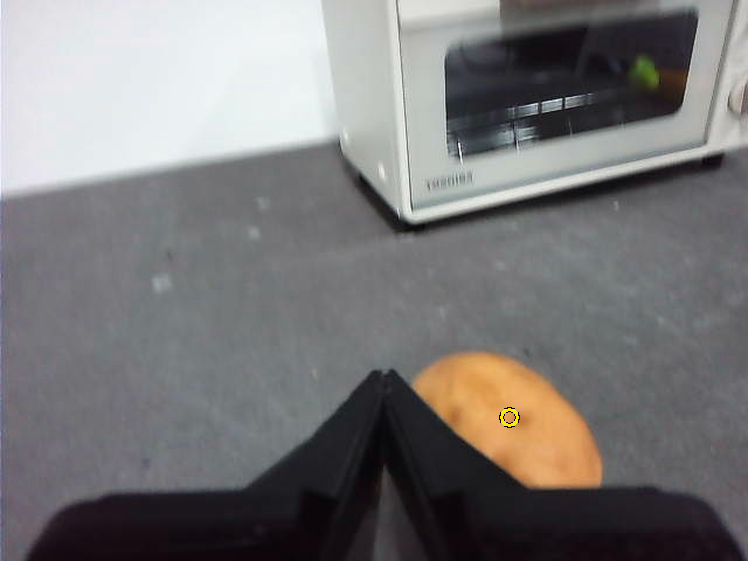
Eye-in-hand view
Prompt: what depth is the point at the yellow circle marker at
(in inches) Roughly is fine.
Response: 8 inches

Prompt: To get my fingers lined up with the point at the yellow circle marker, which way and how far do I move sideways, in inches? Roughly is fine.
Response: Right 2 inches

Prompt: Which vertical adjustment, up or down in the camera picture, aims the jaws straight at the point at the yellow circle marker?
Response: Down

